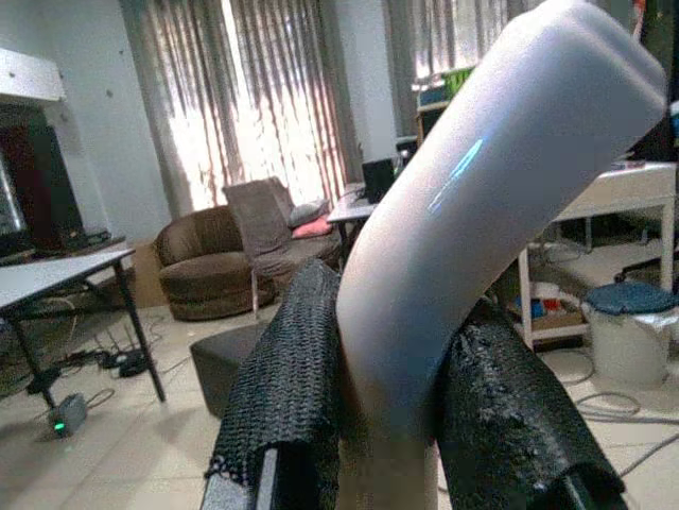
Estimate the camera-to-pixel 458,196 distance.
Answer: Approximately 6.5 cm
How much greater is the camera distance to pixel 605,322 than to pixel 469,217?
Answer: Approximately 119.8 cm
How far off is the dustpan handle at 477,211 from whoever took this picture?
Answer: Approximately 6.5 cm
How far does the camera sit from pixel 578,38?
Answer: Approximately 6.2 cm
